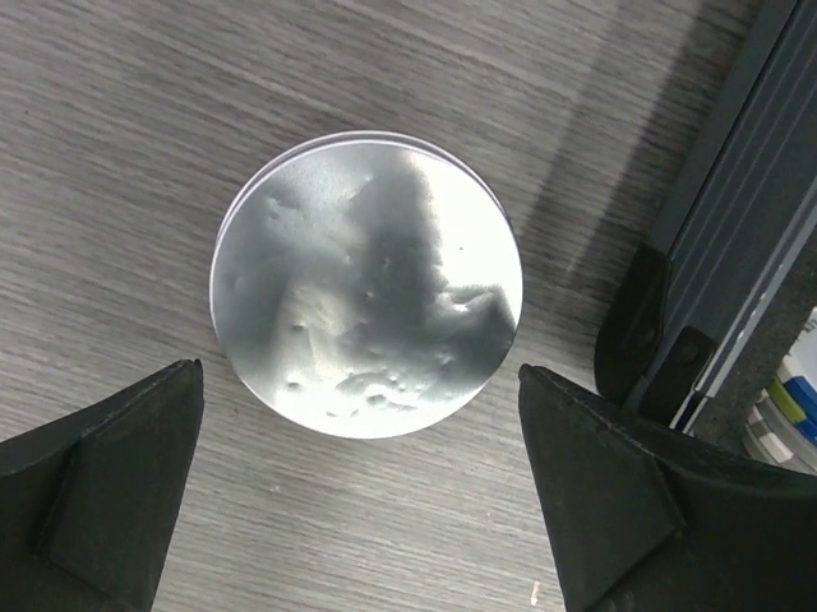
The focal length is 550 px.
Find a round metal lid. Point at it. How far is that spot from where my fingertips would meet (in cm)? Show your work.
Where the fingertips would meet: pixel (359, 375), depth ≈ 14.9 cm
Round metal lid: pixel (367, 274), depth ≈ 14.2 cm
Ahead = object depth − fingertip depth = 14.2 − 14.9 = -0.7 cm
Right of the fingertips ≈ 0.2 cm
Down from the fingertips ≈ -2.7 cm
Total distance = √(ahead² + right² + down²) = √((-0.7)² + 0.2² + (-2.7)²) = 2.8 cm
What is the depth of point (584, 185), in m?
0.15
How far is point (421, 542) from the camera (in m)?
0.19
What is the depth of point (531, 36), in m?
0.14
